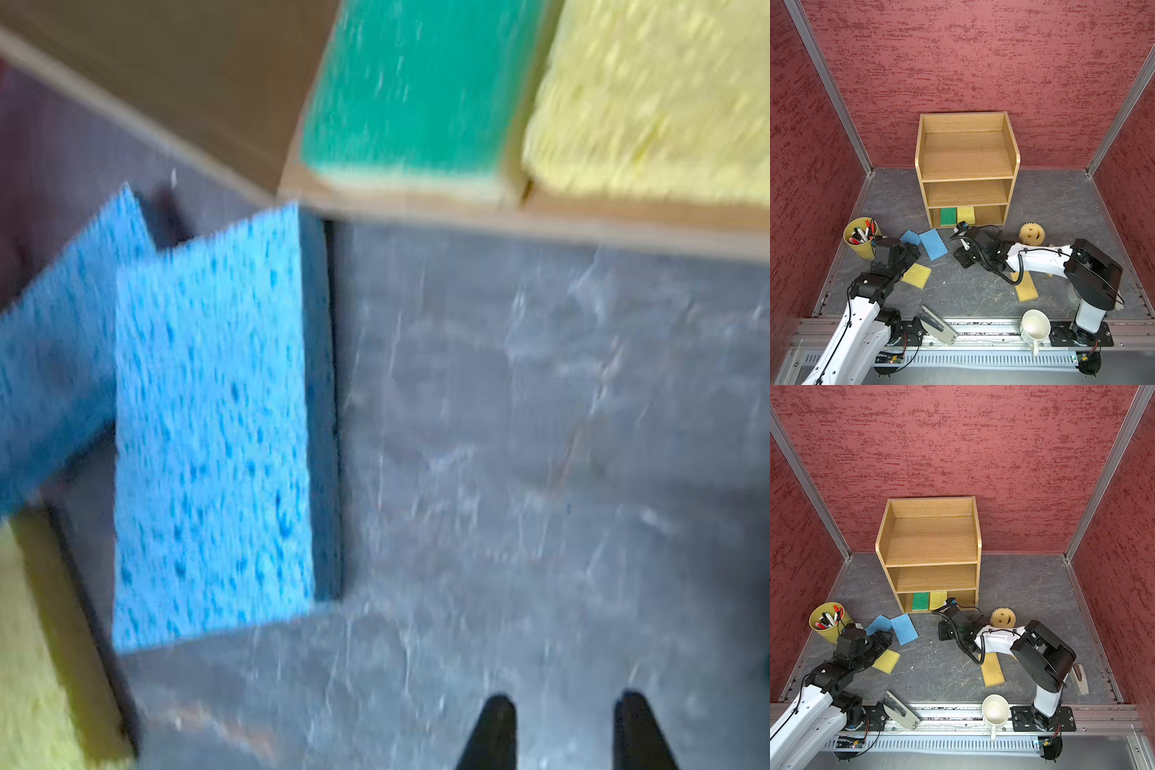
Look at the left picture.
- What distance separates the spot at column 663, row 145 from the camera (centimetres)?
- Roughly 11.7 centimetres from the viewpoint.
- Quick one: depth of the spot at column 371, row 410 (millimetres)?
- Maybe 202 millimetres.
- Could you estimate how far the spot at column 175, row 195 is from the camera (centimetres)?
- Close to 31.0 centimetres.
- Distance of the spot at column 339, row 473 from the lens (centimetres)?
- It's about 20.4 centimetres away.
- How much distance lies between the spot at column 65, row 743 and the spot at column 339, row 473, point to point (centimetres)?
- Around 12.0 centimetres, point to point.
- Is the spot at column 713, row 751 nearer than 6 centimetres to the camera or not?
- No.
